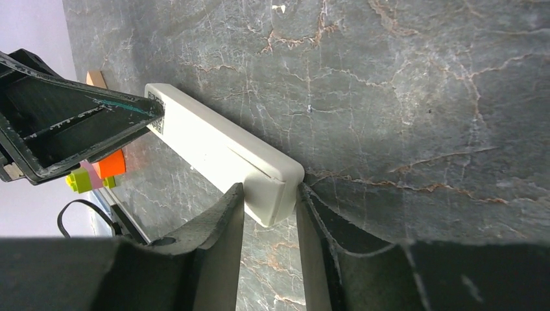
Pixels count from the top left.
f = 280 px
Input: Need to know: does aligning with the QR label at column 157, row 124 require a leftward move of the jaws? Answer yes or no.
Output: Yes.
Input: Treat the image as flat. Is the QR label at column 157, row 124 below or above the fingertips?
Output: Above.
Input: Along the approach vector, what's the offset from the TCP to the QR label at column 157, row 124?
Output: 7.0 cm.
